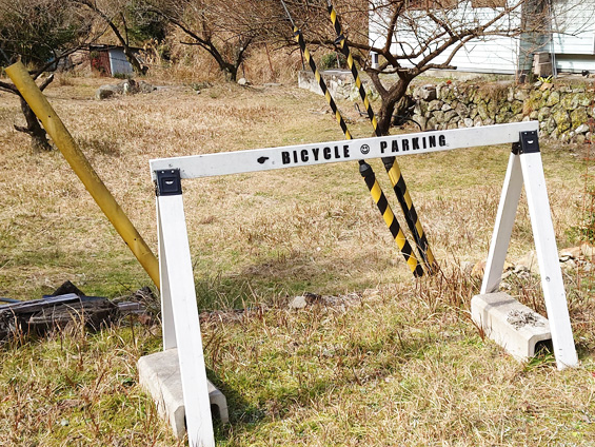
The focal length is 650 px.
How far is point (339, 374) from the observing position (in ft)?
11.6

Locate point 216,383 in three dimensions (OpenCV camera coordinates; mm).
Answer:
(-434, 871, 3564)

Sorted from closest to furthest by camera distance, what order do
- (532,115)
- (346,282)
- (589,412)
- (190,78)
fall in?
(589,412) < (346,282) < (532,115) < (190,78)

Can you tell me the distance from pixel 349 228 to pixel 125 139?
687cm

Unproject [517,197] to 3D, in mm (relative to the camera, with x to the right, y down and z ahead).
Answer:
(1278, -151, 3636)

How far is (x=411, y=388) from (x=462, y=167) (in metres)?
7.43

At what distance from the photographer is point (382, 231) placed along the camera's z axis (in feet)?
22.3

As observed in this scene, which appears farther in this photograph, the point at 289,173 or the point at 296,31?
the point at 289,173

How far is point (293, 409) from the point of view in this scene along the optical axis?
3237 mm

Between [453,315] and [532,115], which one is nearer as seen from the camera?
[453,315]

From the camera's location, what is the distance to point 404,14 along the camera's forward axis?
10.5 meters

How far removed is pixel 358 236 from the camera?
21.9ft

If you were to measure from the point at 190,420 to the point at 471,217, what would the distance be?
474 centimetres

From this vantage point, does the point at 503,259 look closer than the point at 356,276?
Yes

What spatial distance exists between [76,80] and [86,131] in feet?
36.6

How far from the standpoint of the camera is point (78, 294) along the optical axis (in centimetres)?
464

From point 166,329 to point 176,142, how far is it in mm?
9037

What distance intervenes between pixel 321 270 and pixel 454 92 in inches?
360

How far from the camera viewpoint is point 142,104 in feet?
56.1

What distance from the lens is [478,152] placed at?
37.5 ft

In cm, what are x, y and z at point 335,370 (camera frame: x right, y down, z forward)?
(22, 82, 359)

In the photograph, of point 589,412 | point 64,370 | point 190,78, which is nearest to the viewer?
point 589,412

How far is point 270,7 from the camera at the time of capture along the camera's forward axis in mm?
11883
